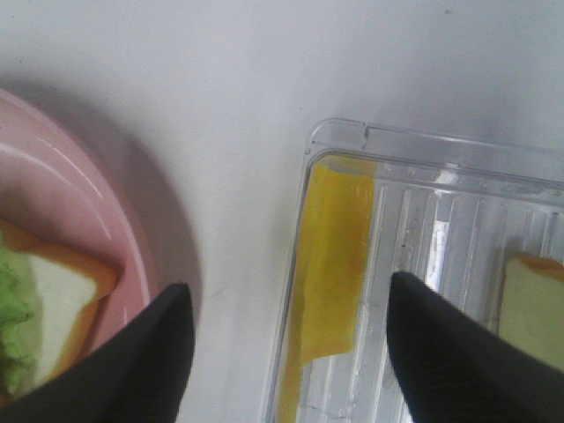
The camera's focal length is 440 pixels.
(1) At what distance from the camera does point 331,358 appear? Roughly is fine. Tell me briefly.
Solution: Maybe 21 centimetres.
(2) How distant is point 271,244 from point 216,186? Roughly is fine. Tell me briefly.
Solution: I'd say 4 centimetres.
(3) What's the difference between how far point 556,200 is and how far point 471,326 is from the camera? Roughly is fine. Tell me briefly.
Solution: Close to 11 centimetres.
(4) How far is point 271,244 from me, looking through this camera? Roughly is fine. Tell me briefly.
Solution: It's roughly 21 centimetres from the lens.
(5) the depth at point 283,126? Roughly is fine. Tell me briefly.
Solution: Close to 21 centimetres.
(6) Checking: how far is point 556,200 from point 513,302? Roughly is fine. Tell me briefly.
Solution: About 5 centimetres apart.
(7) I'm wondering how far point 283,126 is from point 331,358. Roughly is fine. Tell me briefly.
Solution: Just about 11 centimetres.
(8) Depth estimate for point 513,302, please. Roughly is fine. Tell me briefly.
Solution: Somewhere near 19 centimetres.
